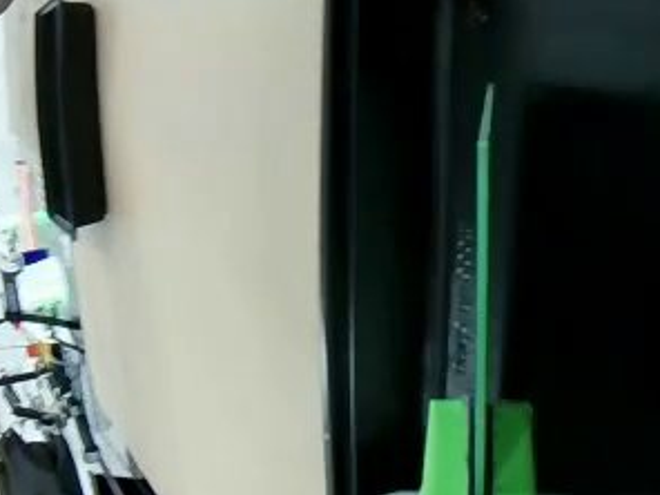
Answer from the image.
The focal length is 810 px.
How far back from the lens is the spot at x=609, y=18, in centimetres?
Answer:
approx. 15.4 centimetres
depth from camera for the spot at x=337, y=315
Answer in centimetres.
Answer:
approx. 21.3 centimetres
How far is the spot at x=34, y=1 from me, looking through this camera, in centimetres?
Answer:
approx. 173.9 centimetres
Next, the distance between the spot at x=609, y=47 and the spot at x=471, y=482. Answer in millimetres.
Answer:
approx. 93 millimetres
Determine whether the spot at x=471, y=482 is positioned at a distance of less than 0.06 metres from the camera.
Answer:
no
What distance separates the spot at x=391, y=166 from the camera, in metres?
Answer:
approx. 0.206 metres
